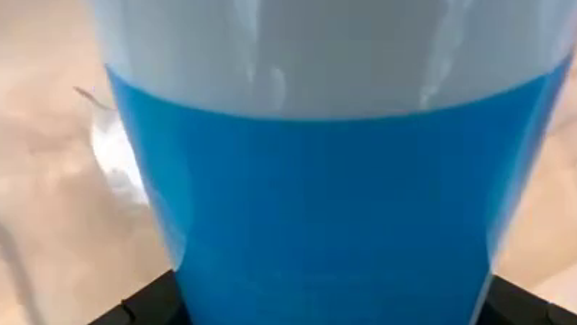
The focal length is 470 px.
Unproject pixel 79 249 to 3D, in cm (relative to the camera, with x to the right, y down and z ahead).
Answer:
(-8.7, 3.6, 19.1)

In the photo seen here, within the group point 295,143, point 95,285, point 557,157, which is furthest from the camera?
point 557,157

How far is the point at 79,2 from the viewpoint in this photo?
0.197 meters

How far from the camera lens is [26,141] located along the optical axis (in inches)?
7.52

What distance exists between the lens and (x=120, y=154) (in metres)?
0.196

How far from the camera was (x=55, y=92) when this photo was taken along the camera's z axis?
19.4cm

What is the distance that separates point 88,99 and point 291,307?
18.1 cm

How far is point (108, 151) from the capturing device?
195 mm

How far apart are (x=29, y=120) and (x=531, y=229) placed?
23.0 centimetres

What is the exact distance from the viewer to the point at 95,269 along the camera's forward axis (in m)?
0.192

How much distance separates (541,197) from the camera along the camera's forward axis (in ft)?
0.729

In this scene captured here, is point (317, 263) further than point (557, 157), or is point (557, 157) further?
point (557, 157)

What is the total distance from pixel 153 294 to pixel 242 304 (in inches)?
1.66

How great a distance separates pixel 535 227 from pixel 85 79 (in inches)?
8.46

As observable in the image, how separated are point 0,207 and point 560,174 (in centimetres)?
25.2

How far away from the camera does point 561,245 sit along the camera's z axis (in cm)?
22.2

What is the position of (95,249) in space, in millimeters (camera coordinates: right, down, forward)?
(-81, 37, 192)

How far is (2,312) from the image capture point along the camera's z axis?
0.185 meters

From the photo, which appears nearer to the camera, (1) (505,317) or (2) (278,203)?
(2) (278,203)

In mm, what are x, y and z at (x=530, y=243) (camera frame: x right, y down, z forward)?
(115, 39, 220)

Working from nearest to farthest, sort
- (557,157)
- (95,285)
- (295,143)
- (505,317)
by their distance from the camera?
(295,143), (505,317), (95,285), (557,157)

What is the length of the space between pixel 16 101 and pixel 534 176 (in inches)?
9.20

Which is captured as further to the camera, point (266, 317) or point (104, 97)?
point (104, 97)
